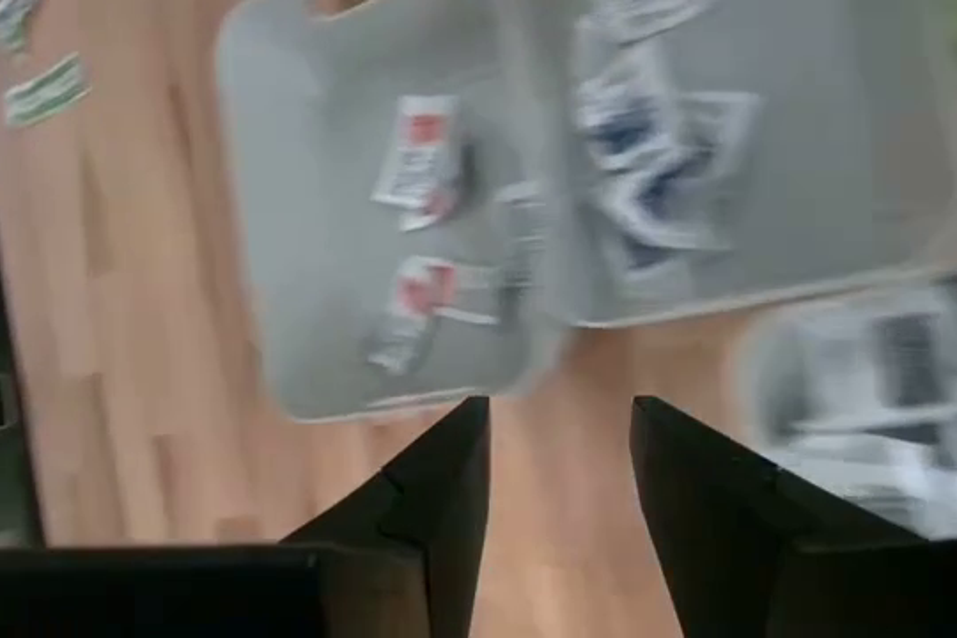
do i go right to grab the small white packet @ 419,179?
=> no
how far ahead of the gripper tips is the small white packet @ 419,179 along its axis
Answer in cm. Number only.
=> 22.0
